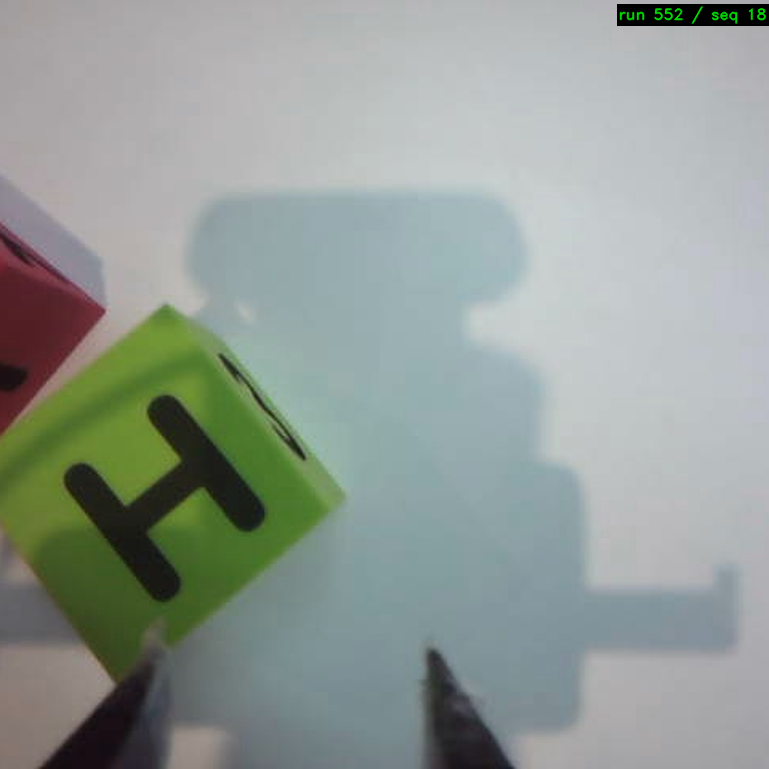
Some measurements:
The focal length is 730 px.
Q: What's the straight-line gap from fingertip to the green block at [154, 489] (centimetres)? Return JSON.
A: {"result_cm": 5.4}
